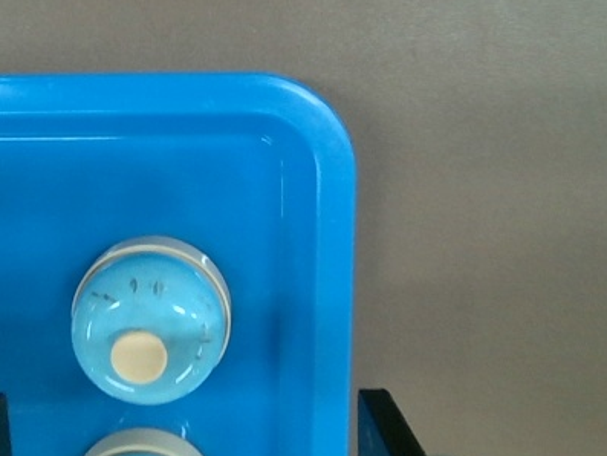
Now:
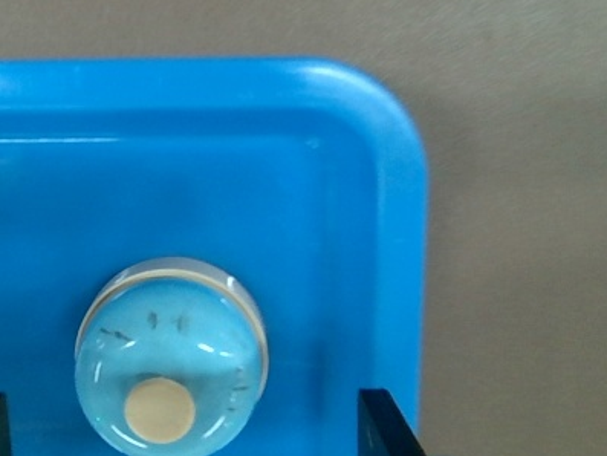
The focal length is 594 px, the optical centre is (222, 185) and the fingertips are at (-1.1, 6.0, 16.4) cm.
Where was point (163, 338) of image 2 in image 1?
[142, 300]
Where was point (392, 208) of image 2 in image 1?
[327, 196]
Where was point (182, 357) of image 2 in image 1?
[158, 314]
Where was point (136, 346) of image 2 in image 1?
[120, 306]
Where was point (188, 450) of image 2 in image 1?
[163, 392]
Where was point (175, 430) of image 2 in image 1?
[151, 373]
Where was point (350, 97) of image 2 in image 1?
[294, 105]
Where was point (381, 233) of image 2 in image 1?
[318, 216]
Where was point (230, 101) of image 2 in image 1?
[196, 108]
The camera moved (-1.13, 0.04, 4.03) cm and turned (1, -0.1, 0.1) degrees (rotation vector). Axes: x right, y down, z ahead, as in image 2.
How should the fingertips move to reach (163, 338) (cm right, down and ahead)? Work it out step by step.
In image 1: (142, 300)
Lens distortion: small
With the camera's turn undone = (142, 300) rotated by (-1, 0.1, -0.1) degrees = (143, 311)
Disparity in y = 311 - 338 = -27 px
Pixels from centre = 311 - 185 = 126 px
Depth = (focal length * move down - pixels from centre * move ahead) / disparity = (594 * 0.04 - 126 * 4.03) / (-27) = (23.76 - 507.78) / (-27) = -484.02 / (-27) = 17.9 cm
Right of the camera = (x - centre x) * depth / focal length = (163 - 222) * 17.9 / 594 = -1.8 cm
Down from the camera = (y - centre y) * depth / focal length = (338 - 185) * 17.9 / 594 = 4.6 cm
Offset = (right, down, depth) - fingertips = (-1.8, 4.6, 17.9) - (-1.1, 6.0, 16.4) = (-0.7, -1.4, 1.5) cm
Between the fingers? no
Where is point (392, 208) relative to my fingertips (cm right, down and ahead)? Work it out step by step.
In image 1: (327, 196)
Lens distortion: small
With the camera's turn undone = (327, 196) rotated by (-1, 0.1, -0.1) degrees = (328, 206)
Disparity in x = 328 - 392 = -64 px
Pixels from centre = 328 - 222 = 106 px
Depth = (focal length * move right - pixels from centre * move ahead) / disparity = (594 * (-1.13) - 106 * 4.03) / (-64) = (-671.22 - 427.18) / (-64) = -1098.4 / (-64) = 17.2 cm
Right of the camera = (x - centre x) * depth / focal length = (392 - 222) * 17.2 / 594 = 4.9 cm
Down from the camera = (y - centre y) * depth / focal length = (208 - 185) * 17.2 / 594 = 0.7 cm
Offset = (right, down, depth) - fingertips = (4.9, 0.7, 17.2) - (-1.1, 6.0, 16.4) = (6.0, -5.3, 0.8) cm
Between the fingers? no
